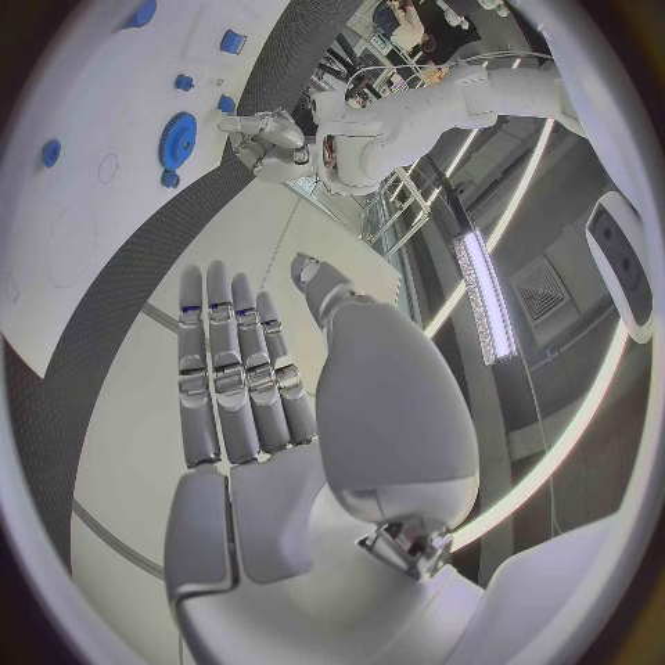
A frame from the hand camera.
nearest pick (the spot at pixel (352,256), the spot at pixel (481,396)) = The spot at pixel (352,256).
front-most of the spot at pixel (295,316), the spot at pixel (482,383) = The spot at pixel (295,316).
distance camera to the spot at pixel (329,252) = 1.3 metres.
